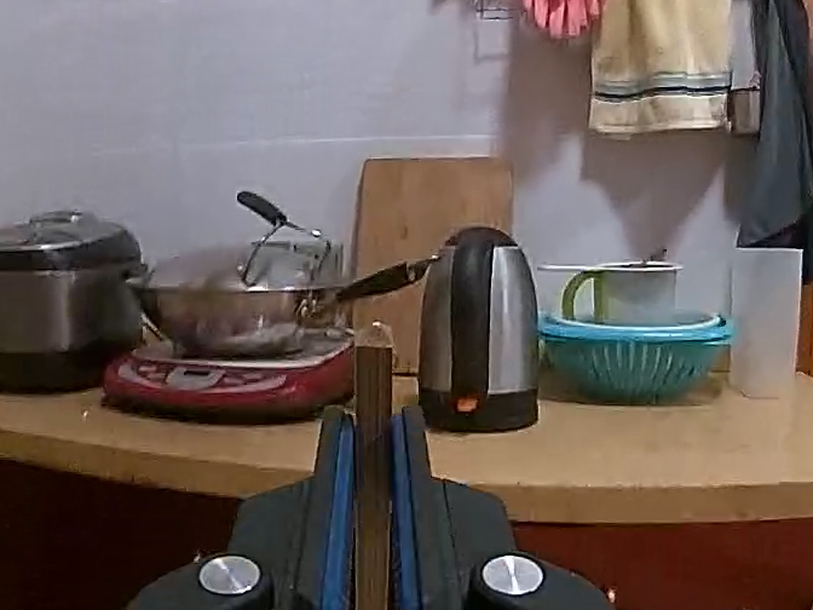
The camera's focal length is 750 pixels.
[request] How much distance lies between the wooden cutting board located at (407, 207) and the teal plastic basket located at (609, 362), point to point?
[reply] 44.9 cm.
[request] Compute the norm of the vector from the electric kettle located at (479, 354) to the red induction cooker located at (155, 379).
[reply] 39.8 cm.
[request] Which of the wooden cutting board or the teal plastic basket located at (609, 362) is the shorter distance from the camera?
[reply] The teal plastic basket.
